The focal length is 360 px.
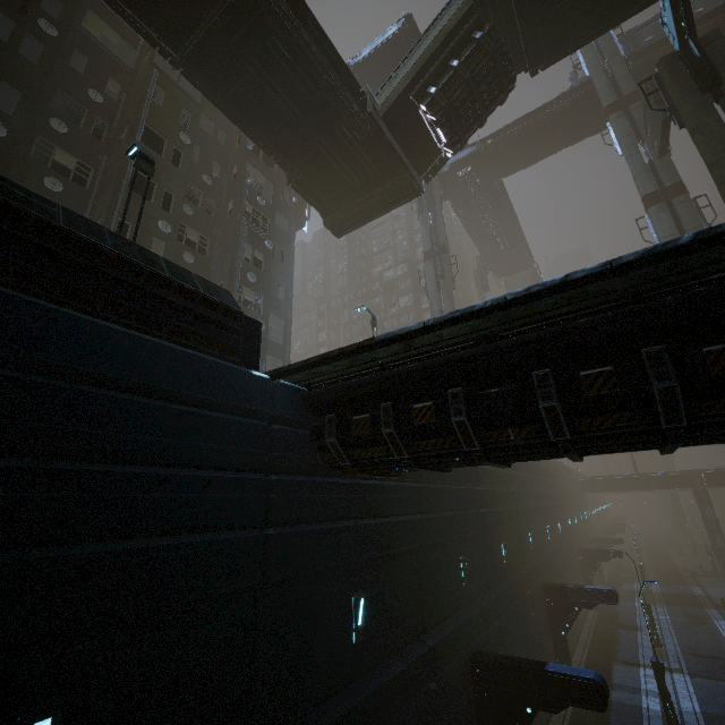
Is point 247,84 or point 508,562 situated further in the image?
point 508,562

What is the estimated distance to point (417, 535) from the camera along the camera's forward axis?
34.6ft

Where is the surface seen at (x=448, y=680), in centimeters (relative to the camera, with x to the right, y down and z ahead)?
(237, 881, 1005)

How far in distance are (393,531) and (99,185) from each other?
1880 cm

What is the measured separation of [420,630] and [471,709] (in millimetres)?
3504

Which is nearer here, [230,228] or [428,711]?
[428,711]

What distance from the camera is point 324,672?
6887 millimetres

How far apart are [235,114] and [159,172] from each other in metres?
4.80

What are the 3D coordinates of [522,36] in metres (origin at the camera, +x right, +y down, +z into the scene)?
(7.37, -14.96, 16.66)

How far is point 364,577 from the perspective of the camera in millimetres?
8492

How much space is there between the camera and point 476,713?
1088cm

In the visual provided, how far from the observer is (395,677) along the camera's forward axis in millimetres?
8234

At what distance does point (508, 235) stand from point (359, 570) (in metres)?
47.6

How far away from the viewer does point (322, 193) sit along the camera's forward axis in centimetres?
2078

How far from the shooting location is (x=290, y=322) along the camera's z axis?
84.4 feet

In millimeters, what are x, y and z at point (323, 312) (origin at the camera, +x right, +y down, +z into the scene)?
(-7358, -9491, 68250)

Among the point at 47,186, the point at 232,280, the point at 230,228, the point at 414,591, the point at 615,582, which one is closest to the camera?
the point at 414,591

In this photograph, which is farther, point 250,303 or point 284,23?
point 250,303

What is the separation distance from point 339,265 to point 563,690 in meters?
64.2

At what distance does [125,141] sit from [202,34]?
20.8 ft

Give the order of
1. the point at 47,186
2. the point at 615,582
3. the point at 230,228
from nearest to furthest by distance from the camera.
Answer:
the point at 47,186 → the point at 230,228 → the point at 615,582

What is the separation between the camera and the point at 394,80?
17.3m

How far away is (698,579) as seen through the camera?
42906mm
